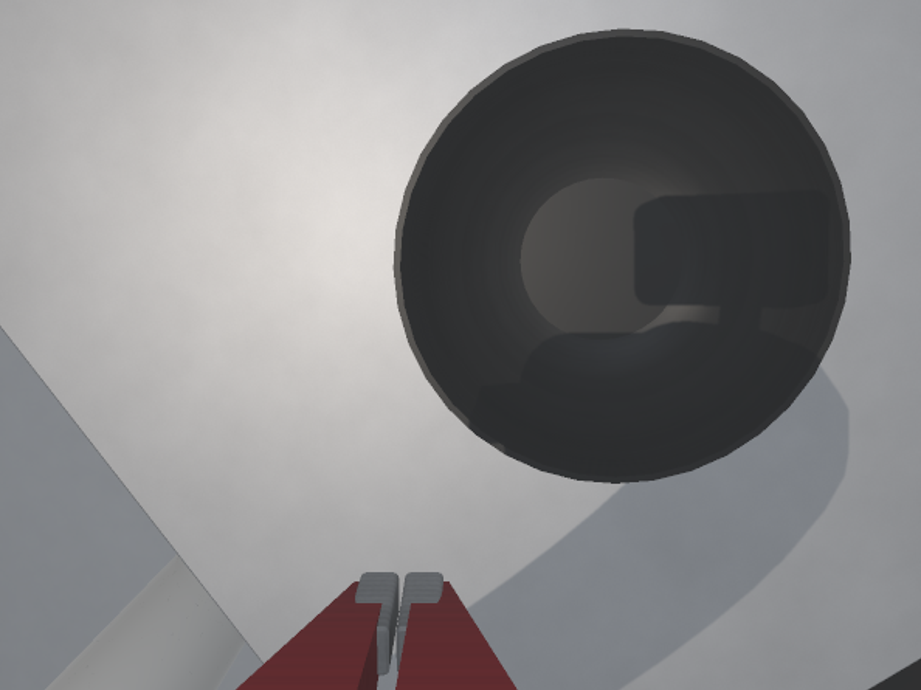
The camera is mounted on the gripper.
(1) The gripper must shift which way to line up with the spot at (206,137), left or right?
Solution: left
(2) With 19 inches more along my pointing direction, would I still be short of the bowl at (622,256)?
Solution: no
(3) If the end effector should aim straight at the spot at (86,169), what in-plane move is needed? (in inches) No need to be exact.
Solution: 7 inches to the left, then 4 inches up
